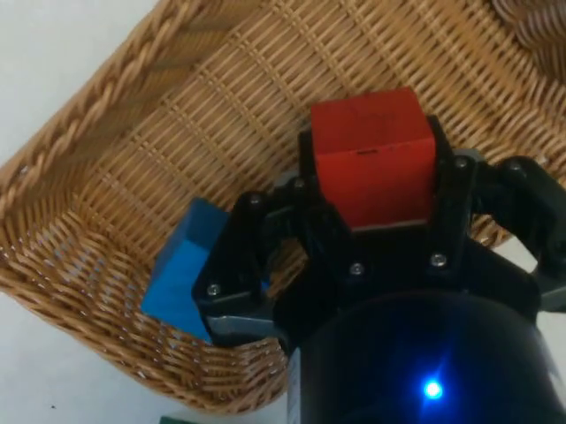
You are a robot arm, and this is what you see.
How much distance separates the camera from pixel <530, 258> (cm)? about 35.1 cm
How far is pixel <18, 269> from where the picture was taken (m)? about 0.273 m
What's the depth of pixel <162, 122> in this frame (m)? about 0.286 m
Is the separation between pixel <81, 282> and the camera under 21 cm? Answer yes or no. no
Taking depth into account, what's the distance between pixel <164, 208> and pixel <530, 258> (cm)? about 23.4 cm
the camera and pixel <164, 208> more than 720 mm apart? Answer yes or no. no
